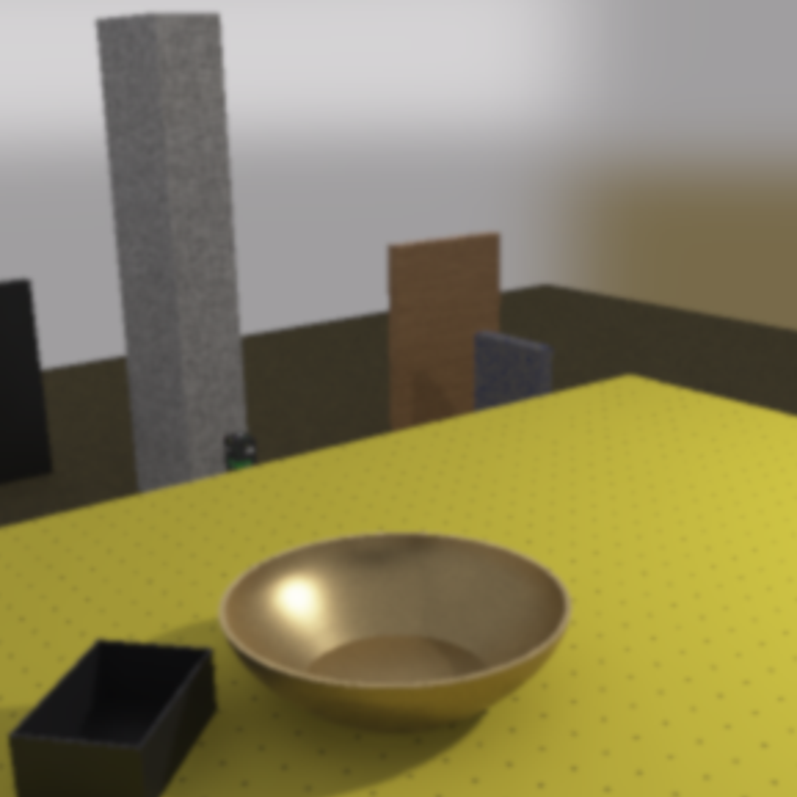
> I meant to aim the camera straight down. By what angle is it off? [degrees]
74
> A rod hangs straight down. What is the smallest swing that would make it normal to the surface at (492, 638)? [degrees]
40
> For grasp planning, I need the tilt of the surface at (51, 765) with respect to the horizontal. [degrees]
90
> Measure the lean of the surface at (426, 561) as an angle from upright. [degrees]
30
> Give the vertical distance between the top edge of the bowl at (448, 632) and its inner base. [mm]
63
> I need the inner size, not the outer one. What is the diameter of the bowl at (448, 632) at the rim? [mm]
237
